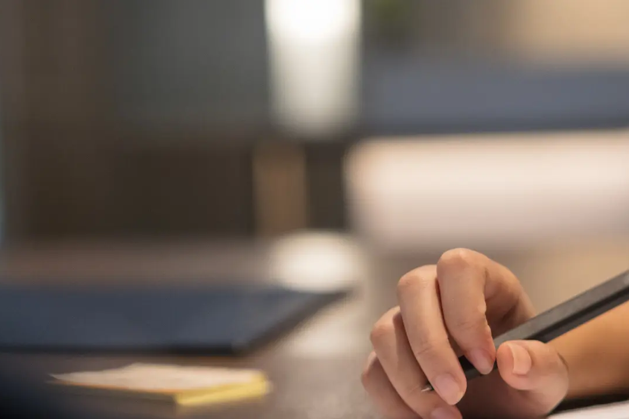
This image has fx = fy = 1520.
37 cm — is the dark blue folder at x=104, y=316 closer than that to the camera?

No.

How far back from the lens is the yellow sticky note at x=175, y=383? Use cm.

66.8 cm.

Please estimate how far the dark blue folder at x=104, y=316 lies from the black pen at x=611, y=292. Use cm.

35.3 cm.

